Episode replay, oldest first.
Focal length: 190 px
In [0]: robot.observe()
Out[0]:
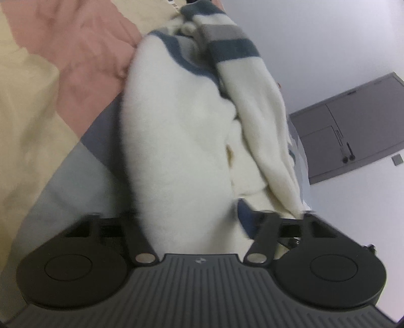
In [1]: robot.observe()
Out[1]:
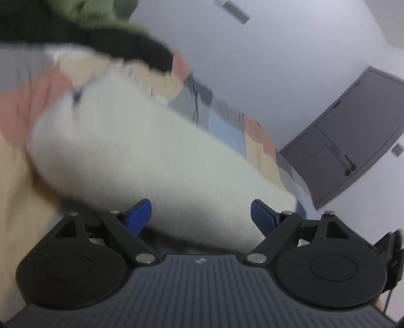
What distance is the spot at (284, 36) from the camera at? 1.329 m
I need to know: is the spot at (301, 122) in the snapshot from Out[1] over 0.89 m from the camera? Yes
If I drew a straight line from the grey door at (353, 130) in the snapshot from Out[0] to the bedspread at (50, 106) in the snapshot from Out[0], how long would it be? 1.839 m
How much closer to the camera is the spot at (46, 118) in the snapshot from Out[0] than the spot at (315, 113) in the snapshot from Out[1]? 1.611 m
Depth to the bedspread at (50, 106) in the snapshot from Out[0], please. 0.097 m
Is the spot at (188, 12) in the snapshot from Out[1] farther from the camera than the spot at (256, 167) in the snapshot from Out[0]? Yes
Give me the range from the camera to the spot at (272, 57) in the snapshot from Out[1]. 1.465 m
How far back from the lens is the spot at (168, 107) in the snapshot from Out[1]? 0.454 m
